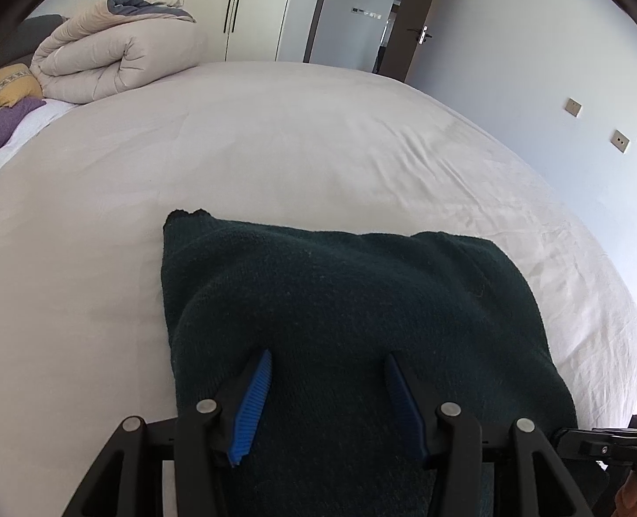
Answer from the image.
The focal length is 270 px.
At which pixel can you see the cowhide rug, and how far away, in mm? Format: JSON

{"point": null, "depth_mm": null}

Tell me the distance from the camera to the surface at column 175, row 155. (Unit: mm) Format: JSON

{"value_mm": 277}

